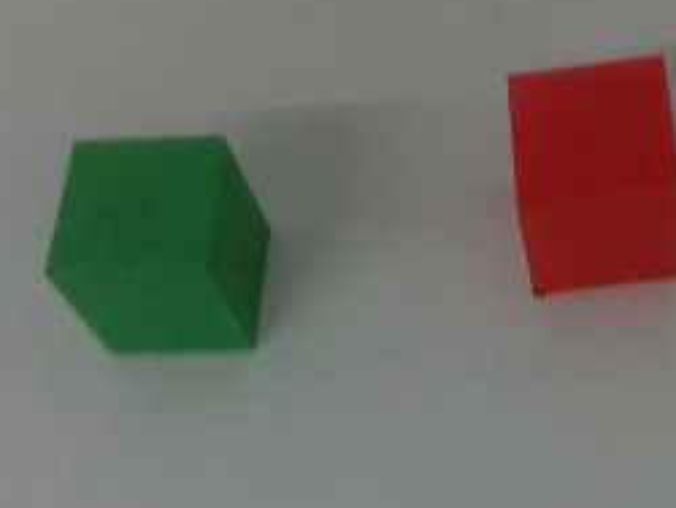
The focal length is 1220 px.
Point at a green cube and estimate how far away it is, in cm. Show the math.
Location: (158, 258)
Endpoints: (52, 245), (266, 245)
Span in pixels = 266 - 52 = 214 px
Physical span ≈ 7.2 cm
Depth = focal length · physical span / span in pixels = 1220 · 7.2 / 214 = 41.0 cm
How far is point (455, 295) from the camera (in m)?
0.416
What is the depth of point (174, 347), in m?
0.416
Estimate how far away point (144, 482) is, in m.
0.399
